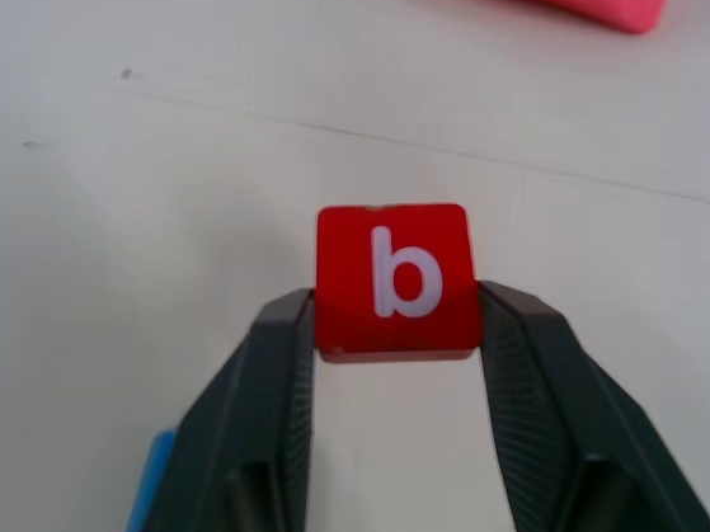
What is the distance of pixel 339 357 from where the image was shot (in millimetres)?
94

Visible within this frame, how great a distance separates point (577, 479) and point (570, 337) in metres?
0.020

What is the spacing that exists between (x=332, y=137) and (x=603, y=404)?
0.528 feet

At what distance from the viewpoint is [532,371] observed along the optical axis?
67 millimetres

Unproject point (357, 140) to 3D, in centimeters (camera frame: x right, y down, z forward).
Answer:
(0.1, -5.0, 20.2)

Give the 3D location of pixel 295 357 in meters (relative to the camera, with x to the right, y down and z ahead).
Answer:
(-0.008, 0.013, 0.070)

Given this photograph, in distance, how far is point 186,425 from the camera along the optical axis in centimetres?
6.4

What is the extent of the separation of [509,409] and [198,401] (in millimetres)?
46

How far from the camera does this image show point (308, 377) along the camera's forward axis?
7.8 cm

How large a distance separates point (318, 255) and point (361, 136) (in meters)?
0.115

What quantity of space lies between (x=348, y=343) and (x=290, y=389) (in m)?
0.028

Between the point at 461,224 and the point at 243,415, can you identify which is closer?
the point at 243,415

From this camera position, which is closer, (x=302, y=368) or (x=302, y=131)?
(x=302, y=368)

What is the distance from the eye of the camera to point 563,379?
0.211ft

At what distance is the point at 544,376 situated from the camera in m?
0.065

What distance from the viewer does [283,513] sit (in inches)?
2.48

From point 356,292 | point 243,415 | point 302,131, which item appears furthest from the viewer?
point 302,131

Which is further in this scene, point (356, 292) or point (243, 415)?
point (356, 292)

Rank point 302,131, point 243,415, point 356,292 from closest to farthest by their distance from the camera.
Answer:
1. point 243,415
2. point 356,292
3. point 302,131

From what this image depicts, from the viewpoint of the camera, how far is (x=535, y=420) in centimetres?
6.6

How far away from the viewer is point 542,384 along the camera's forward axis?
0.211 feet

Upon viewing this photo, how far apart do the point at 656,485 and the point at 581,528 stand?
11mm

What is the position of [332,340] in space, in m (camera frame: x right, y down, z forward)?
(-0.004, 0.014, 0.093)
